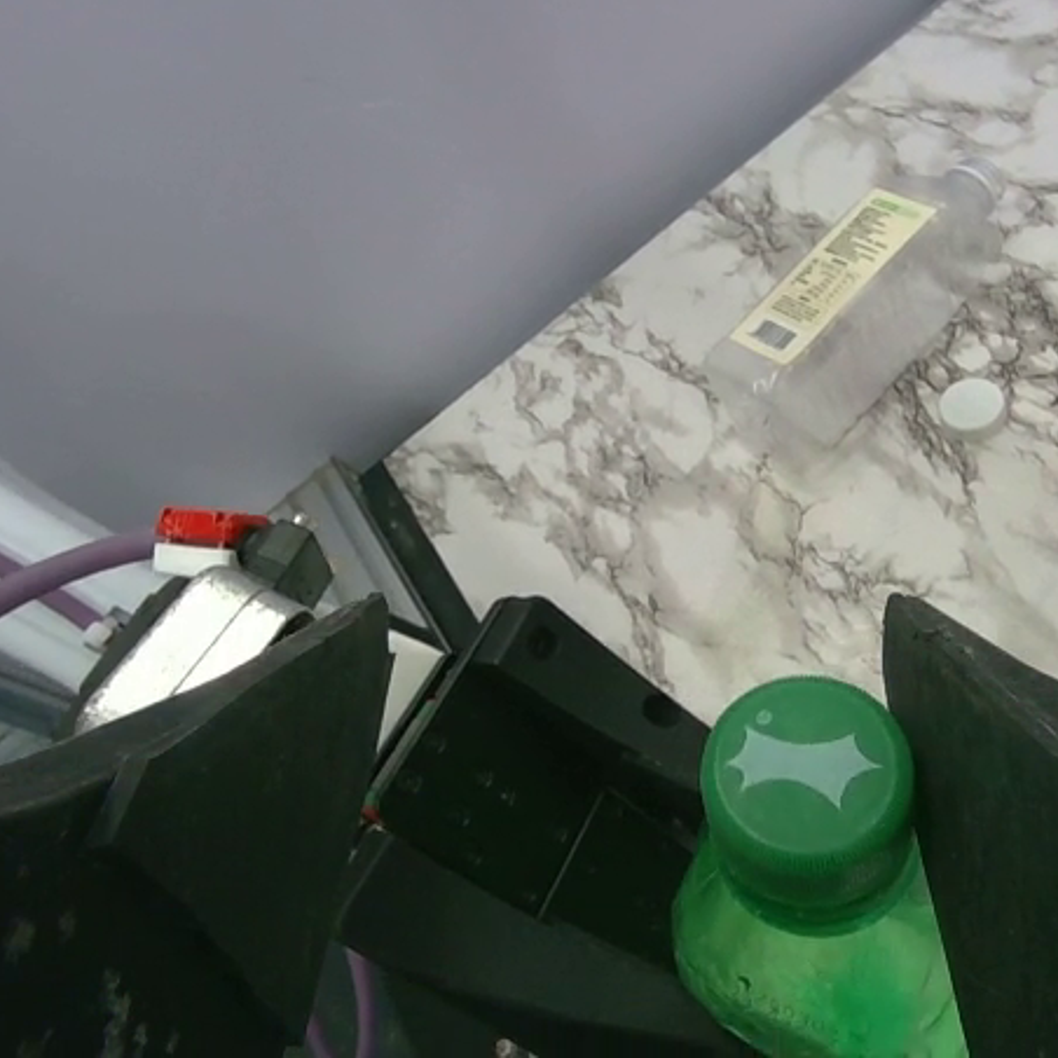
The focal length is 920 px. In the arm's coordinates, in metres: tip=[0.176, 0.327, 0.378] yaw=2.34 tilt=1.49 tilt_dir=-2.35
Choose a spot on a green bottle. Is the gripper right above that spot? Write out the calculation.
Green bottle: at (782, 970)
Spot straight below the gripper: (949, 959)
Gap right in the image ~ 0.008 m, after correcting for the viewing angle (in raw pixels, the point is left of the landing spot)
Gap up in the image ~ -0.047 m
Image right, in the arm's axes = (cos(yaw), sin(yaw)) = (cos(2.34), sin(2.34)) = (-0.696, 0.718)
Image up, in the arm's axes = (-sin(yaw), cos(yaw)) = (-0.718, -0.696)
Move = gap right * image right + gap up * image up = 0.008 * (-0.696, 0.718) + (-0.047) * (-0.718, -0.696) = (0.028, 0.038) m
New position = tip + move = (0.176, 0.327) + (0.028, 0.038) = (0.204, 0.365) m
Distance to move = sqrt(0.028**2 + 0.038**2) = 0.047 m
Lined up (within 0.02 m)? 0.047 >= 0.02, so no
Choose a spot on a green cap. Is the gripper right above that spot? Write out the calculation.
Green cap: at (808, 778)
Spot straight below the gripper: (949, 959)
Gap right in the image ~ 0.027 m, after correcting for the viewing angle (in raw pixels, the point is left of the landing spot)
Gap up in the image ~ -0.030 m, after correcting for the viewing angle (in raw pixels, the point is above the landing spot)
Image right, in the arm's axes = (cos(yaw), sin(yaw)) = (cos(2.34), sin(2.34)) = (-0.696, 0.718)
Image up, in the arm's axes = (-sin(yaw), cos(yaw)) = (-0.718, -0.696)
Move = gap right * image right + gap up * image up = 0.027 * (-0.696, 0.718) + (-0.030) * (-0.718, -0.696) = (0.003, 0.040) m
New position = tip + move = (0.176, 0.327) + (0.003, 0.040) = (0.179, 0.367) m
Distance to move = sqrt(0.003**2 + 0.040**2) = 0.040 m
Lined up (within 0.02 m)? 0.040 >= 0.02, so no
